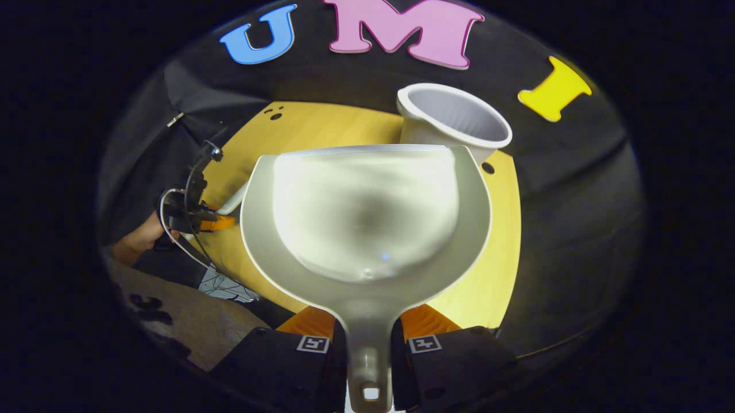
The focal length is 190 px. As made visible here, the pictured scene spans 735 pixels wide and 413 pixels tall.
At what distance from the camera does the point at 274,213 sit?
0.16 metres

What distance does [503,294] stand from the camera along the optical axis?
12.89 inches

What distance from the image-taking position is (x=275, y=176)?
17.1cm

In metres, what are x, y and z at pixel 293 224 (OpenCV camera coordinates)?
(-0.071, 0.014, 0.162)

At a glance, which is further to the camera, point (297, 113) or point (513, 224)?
point (297, 113)

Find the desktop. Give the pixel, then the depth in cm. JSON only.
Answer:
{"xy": [321, 129], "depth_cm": 56.4}

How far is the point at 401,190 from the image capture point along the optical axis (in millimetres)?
169

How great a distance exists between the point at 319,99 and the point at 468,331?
859 millimetres

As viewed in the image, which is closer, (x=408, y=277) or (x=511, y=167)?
(x=408, y=277)

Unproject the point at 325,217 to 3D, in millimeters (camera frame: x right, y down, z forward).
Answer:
(-39, 6, 166)

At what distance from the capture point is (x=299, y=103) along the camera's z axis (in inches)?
25.96

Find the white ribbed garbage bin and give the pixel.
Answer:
(453, 120)

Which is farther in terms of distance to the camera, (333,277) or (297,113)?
(297,113)

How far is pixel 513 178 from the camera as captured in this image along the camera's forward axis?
49.1cm

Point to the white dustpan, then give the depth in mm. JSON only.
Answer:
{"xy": [367, 212], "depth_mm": 167}

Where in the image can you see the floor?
(184, 321)

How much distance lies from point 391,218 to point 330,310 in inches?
4.02

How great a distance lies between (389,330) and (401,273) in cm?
6.7

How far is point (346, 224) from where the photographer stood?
0.539ft

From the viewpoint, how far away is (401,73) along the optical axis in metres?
0.39

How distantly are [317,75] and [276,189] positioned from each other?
2.043ft
